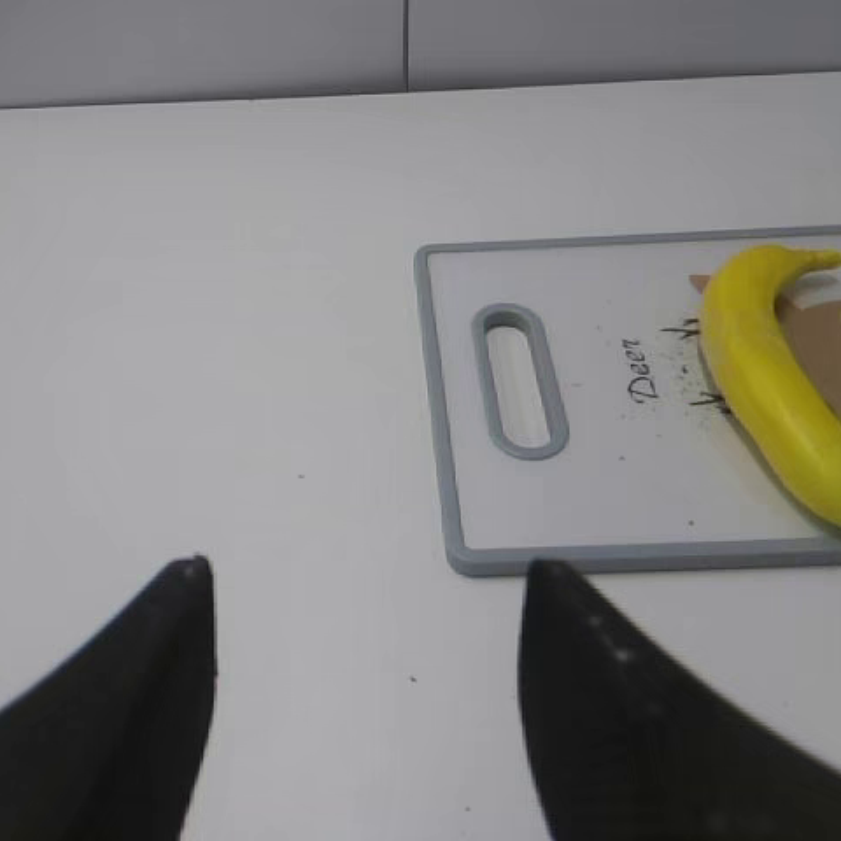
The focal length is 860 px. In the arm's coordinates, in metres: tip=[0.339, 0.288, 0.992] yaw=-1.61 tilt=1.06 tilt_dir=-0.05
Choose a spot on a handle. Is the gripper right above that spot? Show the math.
Handle: at (493, 316)
Spot straight below the gripper: below the picture
Error right in the picture ≈ 0.080 m
Error up in the picture ≈ 0.301 m
Picture right, in the arm's axes = (cos(yaw), sin(yaw)) = (cos(-1.61), sin(-1.61)) = (-0.039, -0.999)
Picture up, in the arm's axes = (-sin(yaw), cos(yaw)) = (0.999, -0.039)
Move = error right × picture right + error up × picture up = 0.080 × (-0.039, -0.999) + 0.301 × (0.999, -0.039) = (0.298, -0.092) m
Goal = tip + move = (0.339, 0.288) + (0.298, -0.092) = (0.637, 0.196) m
Distance to move = √(0.298² + (-0.092)²) = 0.312 m
Lined up (within 0.02 m)? 0.312 ≥ 0.02, so no
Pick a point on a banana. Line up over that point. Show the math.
Banana: at (773, 398)
Spot straight below the gripper: below the picture
Error right in the picture ≈ 0.198 m
Error up in the picture ≈ 0.211 m
Picture right, in the arm's axes = (cos(yaw), sin(yaw)) = (cos(-1.61), sin(-1.61)) = (-0.039, -0.999)
Picture up, in the arm's axes = (-sin(yaw), cos(yaw)) = (0.999, -0.039)
Move = error right × picture right + error up × picture up = 0.198 × (-0.039, -0.999) + 0.211 × (0.999, -0.039) = (0.203, -0.206) m
Goal = tip + move = (0.339, 0.288) + (0.203, -0.206) = (0.542, 0.082) m
Distance to move = √(0.203² + (-0.206)²) = 0.289 m
Lined up already (within 0.02 m)? 0.289 ≥ 0.02, so no
